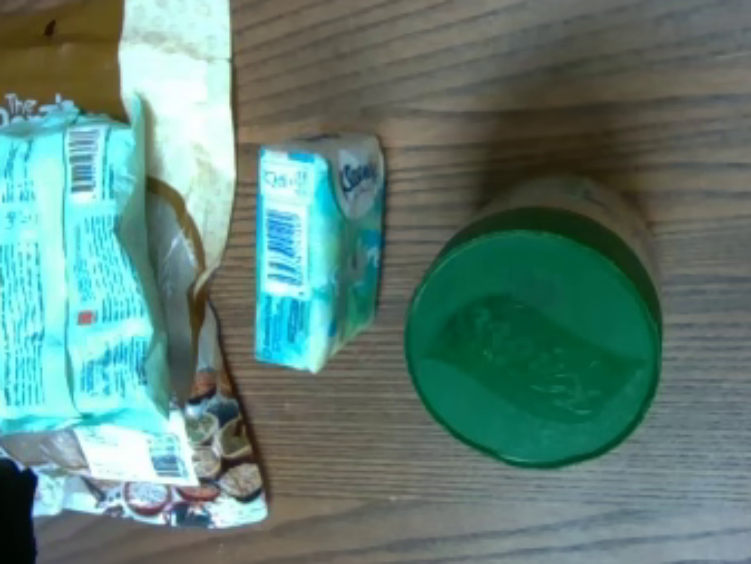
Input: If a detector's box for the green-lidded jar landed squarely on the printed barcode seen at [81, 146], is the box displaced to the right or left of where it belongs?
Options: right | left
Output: left
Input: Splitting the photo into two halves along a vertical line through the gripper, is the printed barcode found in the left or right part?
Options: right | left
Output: left
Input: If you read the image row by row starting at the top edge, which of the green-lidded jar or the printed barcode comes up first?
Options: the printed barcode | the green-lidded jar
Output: the printed barcode
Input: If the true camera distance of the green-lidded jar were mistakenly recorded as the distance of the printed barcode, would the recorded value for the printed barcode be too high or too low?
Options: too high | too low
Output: too low
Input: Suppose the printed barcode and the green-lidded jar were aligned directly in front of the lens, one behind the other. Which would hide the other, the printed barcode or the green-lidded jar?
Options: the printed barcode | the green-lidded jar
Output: the green-lidded jar
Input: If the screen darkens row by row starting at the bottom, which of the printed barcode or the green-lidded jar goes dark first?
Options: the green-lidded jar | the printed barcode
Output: the green-lidded jar
